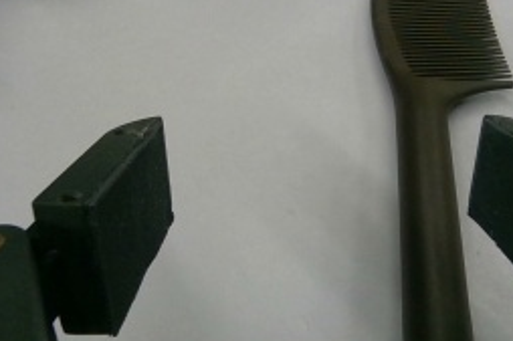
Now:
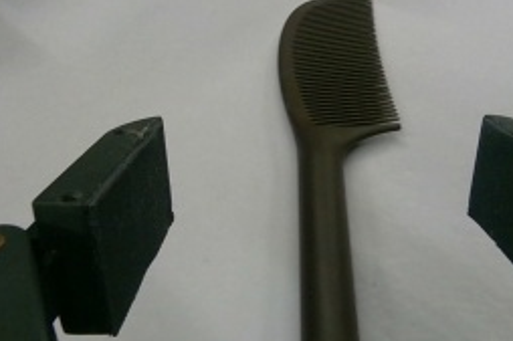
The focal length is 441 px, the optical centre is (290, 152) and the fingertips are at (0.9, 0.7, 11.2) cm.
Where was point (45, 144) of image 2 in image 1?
[118, 80]
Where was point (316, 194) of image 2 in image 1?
[420, 150]
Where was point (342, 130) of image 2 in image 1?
[447, 83]
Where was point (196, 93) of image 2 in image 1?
[279, 36]
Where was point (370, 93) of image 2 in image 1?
[478, 46]
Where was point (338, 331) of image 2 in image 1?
[448, 299]
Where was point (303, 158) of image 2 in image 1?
[403, 111]
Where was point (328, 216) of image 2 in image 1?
[435, 175]
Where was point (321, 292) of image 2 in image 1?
[428, 255]
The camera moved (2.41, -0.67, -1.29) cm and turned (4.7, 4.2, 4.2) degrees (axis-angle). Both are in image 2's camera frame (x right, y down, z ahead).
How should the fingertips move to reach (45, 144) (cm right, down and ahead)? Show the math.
Same point in image 1: (118, 80)
Lens distortion: small
Corrected for the turn = (118, 80) rotated by (-4.7, -4.2, -4.2) degrees = (78, 129)
Disparity in x = 78 - 45 = 33 px
Pixels from centre = 78 - 290 = -212 px
Depth = (focal length · move right - pixels from centre · move ahead) / disparity = (441 · 2.41 - (-212) · (-1.29)) / 33 = (1062.81 - 273.48) / 33 = 789.33 / 33 = 23.9 cm
Right of the camera = (x - centre x) · depth / focal length = (45 - 290) · 23.9 / 441 = -13.3 cm
Down from the camera = (y - centre y) · depth / focal length = (144 - 152) · 23.9 / 441 = -0.4 cm
From the fingertips = (right, down, depth) - fingertips = (-13.3, -0.4, 23.9) - (0.9, 0.7, 11.2) = (-14.2, -1.1, 12.7) cm
Between the fingers? no
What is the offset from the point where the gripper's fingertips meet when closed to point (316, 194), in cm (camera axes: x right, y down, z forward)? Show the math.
Same point in image 1: (420, 150)
Lens distortion: small
Corrected for the turn = (420, 150) rotated by (-4.7, -4.2, -4.2) degrees = (387, 178)
Disparity in x = 387 - 316 = 71 px
Pixels from centre = 387 - 290 = 97 px
Depth = (focal length · move right - pixels from centre · move ahead) / disparity = (441 · 2.41 - 97 · (-1.29)) / 71 = (1062.81 - (-125.13)) / 71 = 1187.94 / 71 = 16.7 cm
Right of the camera = (x - centre x) · depth / focal length = (316 - 290) · 16.7 / 441 = 1.0 cm
Down from the camera = (y - centre y) · depth / focal length = (194 - 152) · 16.7 / 441 = 1.6 cm
From the fingertips = (right, down, depth) - fingertips = (1.0, 1.6, 16.7) - (0.9, 0.7, 11.2) = (0.1, 0.9, 5.5) cm
Between the fingers? no
